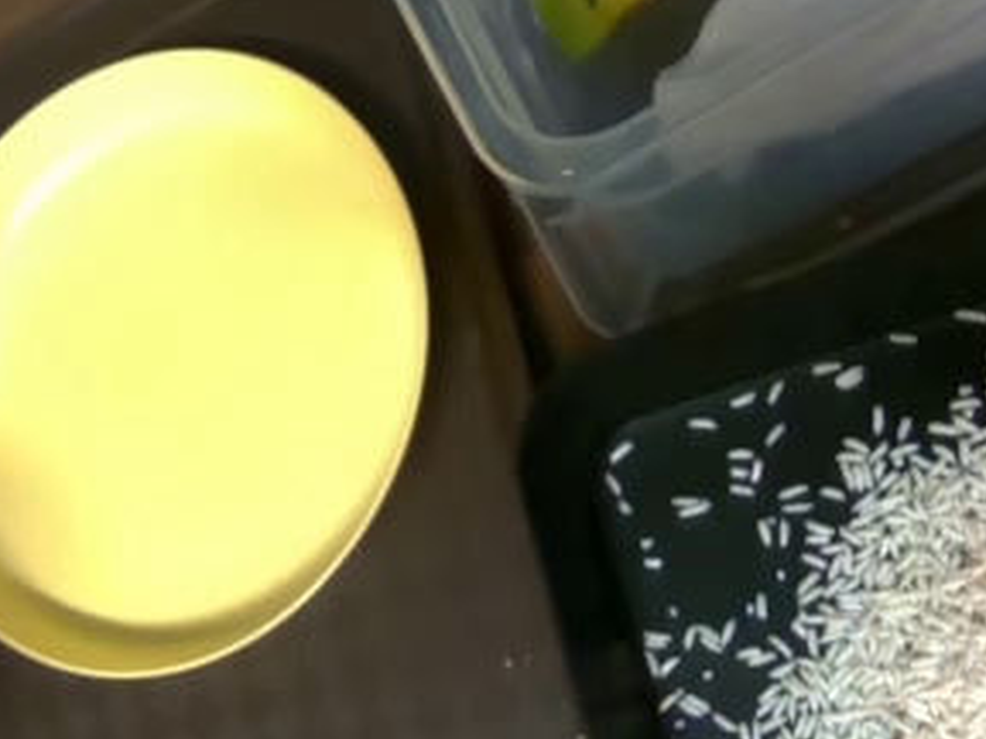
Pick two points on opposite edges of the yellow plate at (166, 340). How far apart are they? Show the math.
True span ~ 18.3 cm
Edges: (160, 56), (160, 672)
Span in the image = 672 - 56 = 616 px
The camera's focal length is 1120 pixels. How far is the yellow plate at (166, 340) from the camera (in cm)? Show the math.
Depth = focal length * true span / span in the image = 1120 * 18.3 / 616 = 33.3 cm
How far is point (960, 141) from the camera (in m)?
0.25
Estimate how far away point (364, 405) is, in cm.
30.6
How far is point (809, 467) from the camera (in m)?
0.26
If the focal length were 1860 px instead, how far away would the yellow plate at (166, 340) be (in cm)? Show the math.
Depth = focal length * true span / span in the image = 1860 * 18.3 / 616 = 55.3 cm
